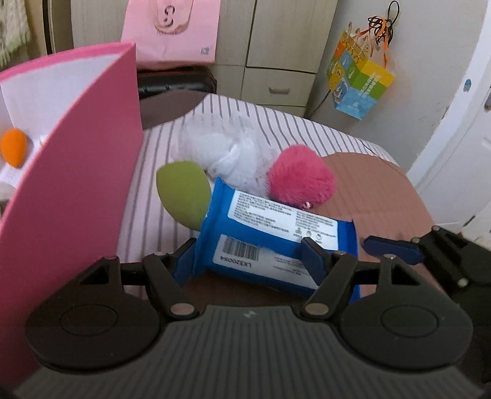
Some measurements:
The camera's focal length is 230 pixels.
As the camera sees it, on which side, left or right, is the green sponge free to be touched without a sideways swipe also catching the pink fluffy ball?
Left
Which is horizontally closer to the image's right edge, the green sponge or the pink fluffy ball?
The pink fluffy ball
